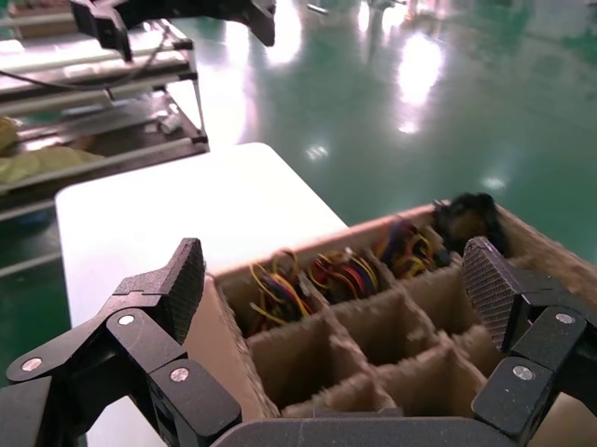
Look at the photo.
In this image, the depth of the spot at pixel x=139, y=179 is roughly 102.3 centimeters.
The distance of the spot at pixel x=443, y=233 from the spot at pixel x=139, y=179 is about 78.0 centimeters.
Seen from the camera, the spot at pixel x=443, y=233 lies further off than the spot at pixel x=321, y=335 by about 9.4 centimeters.
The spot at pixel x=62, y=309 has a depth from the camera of 168.0 centimeters.
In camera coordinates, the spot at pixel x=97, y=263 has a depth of 81.1 centimeters.
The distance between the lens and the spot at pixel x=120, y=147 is 170.9 centimeters.
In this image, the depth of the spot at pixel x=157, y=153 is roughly 171.7 centimeters.
